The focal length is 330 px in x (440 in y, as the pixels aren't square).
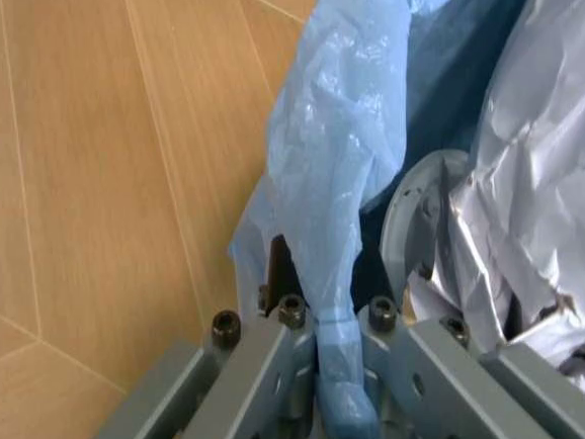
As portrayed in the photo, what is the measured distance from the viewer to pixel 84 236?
1.134ft

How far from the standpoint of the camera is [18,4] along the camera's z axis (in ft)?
1.393

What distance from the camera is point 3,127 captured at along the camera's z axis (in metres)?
0.366

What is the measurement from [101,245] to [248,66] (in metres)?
0.248

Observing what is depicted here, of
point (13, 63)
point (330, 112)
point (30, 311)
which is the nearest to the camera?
point (330, 112)

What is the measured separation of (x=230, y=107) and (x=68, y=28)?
0.744 ft

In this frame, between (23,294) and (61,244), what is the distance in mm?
47

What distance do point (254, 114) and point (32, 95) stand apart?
0.262 metres

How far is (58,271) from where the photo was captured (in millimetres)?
330

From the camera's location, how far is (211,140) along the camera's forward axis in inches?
15.92

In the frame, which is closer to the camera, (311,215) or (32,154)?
(311,215)

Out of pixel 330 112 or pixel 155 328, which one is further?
pixel 155 328

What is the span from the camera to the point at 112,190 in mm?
367

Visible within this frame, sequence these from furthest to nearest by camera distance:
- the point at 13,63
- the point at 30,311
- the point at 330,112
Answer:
1. the point at 13,63
2. the point at 30,311
3. the point at 330,112

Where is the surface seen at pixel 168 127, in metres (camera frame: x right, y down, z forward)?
(-0.152, -0.084, 0.404)

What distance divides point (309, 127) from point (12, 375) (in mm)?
337

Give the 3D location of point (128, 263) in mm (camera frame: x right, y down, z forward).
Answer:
(-174, 35, 346)

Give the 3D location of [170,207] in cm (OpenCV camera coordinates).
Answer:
(-13.9, -1.0, 37.3)

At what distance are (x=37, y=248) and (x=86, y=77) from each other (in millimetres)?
172

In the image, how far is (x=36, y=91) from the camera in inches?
15.32

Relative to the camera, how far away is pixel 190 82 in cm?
42.7

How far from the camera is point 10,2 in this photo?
0.422 metres
